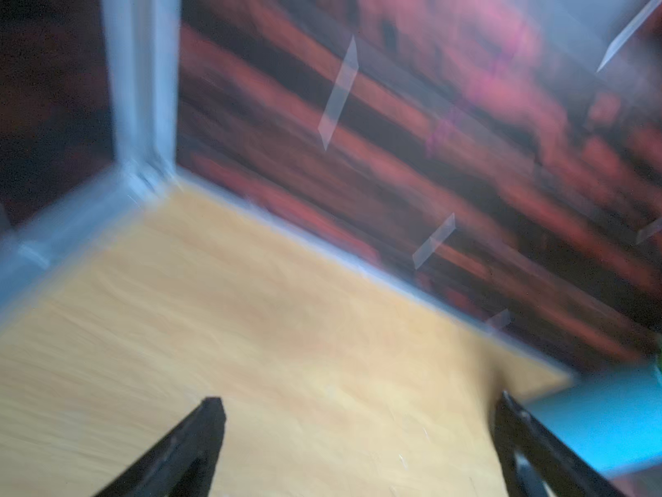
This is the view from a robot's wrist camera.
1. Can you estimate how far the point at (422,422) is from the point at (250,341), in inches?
roughly 9.4 inches
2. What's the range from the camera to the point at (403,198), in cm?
roughly 39.5 centimetres
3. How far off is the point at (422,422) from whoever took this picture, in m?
roughly 0.350 metres
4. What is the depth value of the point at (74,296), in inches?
roughly 11.5 inches
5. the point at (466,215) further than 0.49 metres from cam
no
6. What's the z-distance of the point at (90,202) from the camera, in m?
roughly 0.361 metres
